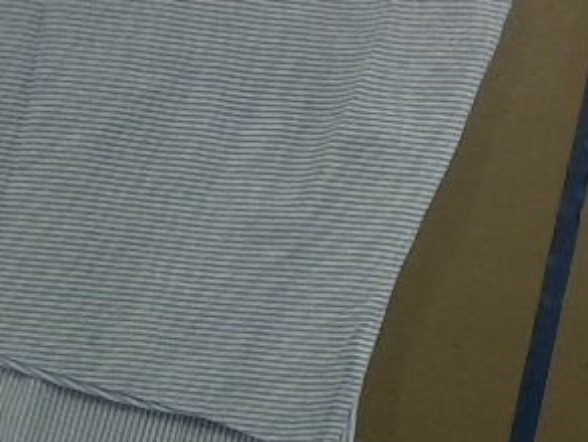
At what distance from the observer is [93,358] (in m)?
0.358

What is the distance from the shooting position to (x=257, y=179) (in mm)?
374

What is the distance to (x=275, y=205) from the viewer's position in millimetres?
372

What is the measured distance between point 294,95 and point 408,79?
0.153 ft

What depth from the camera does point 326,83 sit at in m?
0.383

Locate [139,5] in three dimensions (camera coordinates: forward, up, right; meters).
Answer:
(0.382, 0.088, -0.063)

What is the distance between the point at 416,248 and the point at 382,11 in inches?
3.86

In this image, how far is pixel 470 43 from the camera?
388 mm

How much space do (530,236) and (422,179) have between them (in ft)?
0.169

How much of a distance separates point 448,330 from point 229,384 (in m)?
0.092

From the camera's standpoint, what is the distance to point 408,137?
0.379 metres

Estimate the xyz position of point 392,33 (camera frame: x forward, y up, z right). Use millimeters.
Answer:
(387, 76, 40)

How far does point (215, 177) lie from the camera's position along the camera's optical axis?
0.374m

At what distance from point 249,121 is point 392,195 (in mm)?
65

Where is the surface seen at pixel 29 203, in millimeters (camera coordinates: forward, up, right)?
(365, 7, -105)

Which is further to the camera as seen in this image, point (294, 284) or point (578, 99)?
point (578, 99)

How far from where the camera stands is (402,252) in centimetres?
37.2

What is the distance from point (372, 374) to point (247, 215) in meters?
0.081

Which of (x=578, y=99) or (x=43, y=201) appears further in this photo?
(x=578, y=99)

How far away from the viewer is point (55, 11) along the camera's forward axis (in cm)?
37.8
